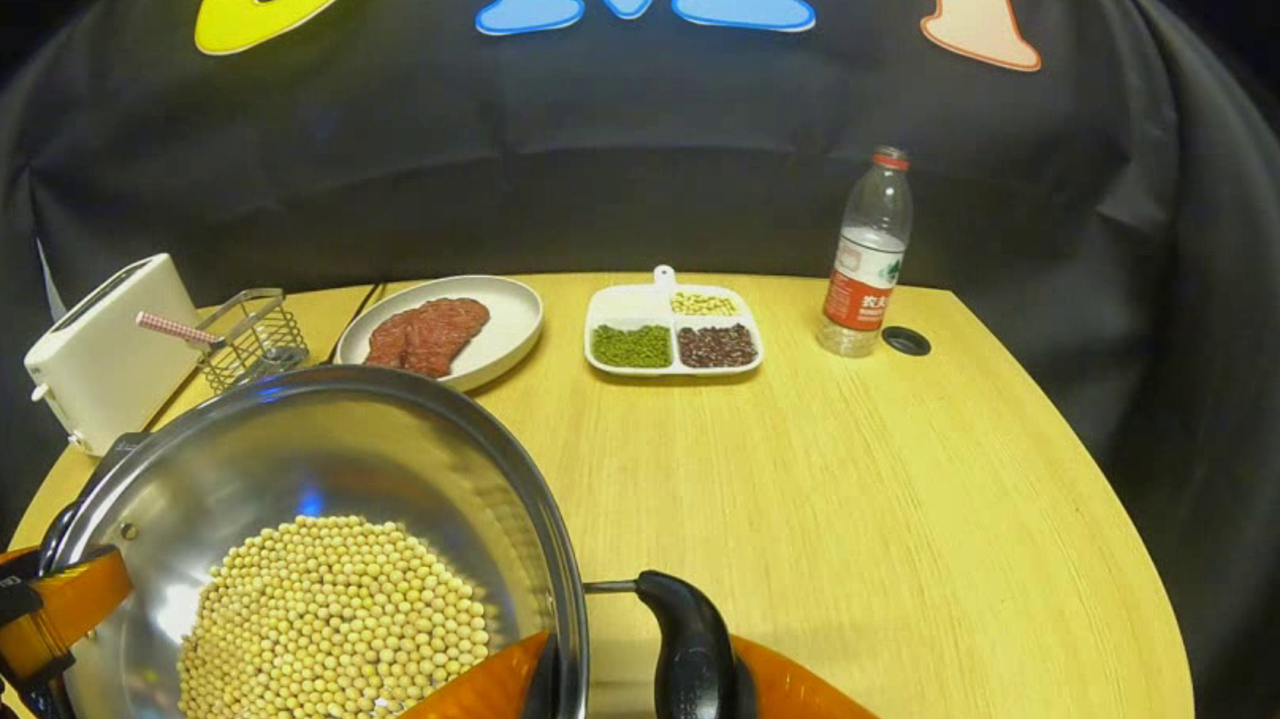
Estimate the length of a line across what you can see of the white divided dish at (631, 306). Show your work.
Actual span ≈ 15.9 cm
Opposite edges: (586, 320), (754, 320)
Apparent span = 754 - 586 = 168 px
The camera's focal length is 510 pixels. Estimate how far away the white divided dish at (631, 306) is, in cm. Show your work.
Depth = focal length · actual span / apparent span = 510 · 15.9 / 168 = 48.3 cm
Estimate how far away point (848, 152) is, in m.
0.433
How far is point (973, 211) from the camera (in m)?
0.453
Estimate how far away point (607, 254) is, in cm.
54.8
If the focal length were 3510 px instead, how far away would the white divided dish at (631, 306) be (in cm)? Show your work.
Depth = focal length · actual span / apparent span = 3510 · 15.9 / 168 = 332.2 cm
